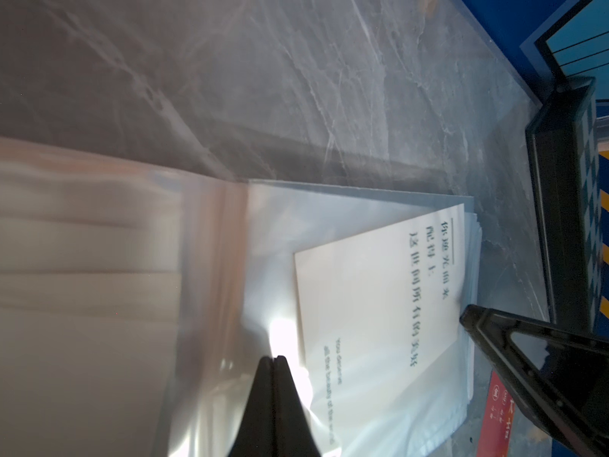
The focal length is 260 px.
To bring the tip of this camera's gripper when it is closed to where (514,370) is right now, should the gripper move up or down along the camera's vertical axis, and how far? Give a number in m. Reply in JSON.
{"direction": "down", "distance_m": 0.029}

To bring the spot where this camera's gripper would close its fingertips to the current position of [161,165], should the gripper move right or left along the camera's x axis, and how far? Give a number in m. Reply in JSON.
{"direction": "left", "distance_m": 0.038}

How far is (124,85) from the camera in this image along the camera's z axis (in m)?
0.075

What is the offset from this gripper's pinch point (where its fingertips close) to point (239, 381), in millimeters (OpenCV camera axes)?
(-15, 7, 3)

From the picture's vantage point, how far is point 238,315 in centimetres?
9.6

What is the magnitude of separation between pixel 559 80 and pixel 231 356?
1.775 ft

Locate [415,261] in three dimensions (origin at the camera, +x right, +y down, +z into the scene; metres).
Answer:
(0.061, 0.017, 0.152)

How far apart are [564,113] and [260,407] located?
1.475 feet

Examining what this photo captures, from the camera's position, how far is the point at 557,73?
0.386 meters

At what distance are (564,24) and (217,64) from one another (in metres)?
0.400

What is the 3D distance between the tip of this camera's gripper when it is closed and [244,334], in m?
0.016

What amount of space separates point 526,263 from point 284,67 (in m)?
0.387

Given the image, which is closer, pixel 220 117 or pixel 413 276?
pixel 220 117

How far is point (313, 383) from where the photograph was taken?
118 mm

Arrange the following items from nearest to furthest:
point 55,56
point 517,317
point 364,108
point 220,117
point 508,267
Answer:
point 55,56 → point 220,117 → point 364,108 → point 517,317 → point 508,267

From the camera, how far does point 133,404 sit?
0.077m

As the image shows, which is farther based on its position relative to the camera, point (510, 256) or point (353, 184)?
point (510, 256)

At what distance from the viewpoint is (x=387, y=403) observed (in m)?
0.146

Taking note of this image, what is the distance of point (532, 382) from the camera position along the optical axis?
0.165 m

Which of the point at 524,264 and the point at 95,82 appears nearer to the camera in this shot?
the point at 95,82

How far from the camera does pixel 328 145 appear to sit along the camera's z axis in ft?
0.435

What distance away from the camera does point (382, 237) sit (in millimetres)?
136

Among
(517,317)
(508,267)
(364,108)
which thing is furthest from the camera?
(508,267)

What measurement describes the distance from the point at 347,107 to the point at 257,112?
5.7 cm

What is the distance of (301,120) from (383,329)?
0.349 feet

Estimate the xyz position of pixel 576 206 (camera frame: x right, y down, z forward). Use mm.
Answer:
(322, -25, 347)

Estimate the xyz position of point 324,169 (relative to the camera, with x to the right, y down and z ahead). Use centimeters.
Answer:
(0.9, -2.8, 13.1)
